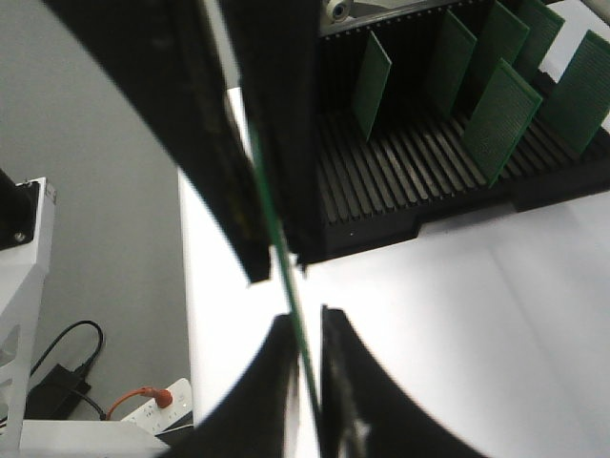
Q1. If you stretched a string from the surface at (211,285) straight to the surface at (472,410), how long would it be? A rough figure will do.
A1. about 211 millimeters

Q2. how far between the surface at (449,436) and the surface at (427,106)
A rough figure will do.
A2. about 410 millimeters

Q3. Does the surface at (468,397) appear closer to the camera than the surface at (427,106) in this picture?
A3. yes

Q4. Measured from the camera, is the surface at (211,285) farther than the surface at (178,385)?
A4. no

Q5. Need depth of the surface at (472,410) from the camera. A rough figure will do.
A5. about 303 millimeters

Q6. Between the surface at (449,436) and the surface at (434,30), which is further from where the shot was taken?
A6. the surface at (434,30)

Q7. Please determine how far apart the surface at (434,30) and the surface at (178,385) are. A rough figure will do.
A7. about 974 millimeters

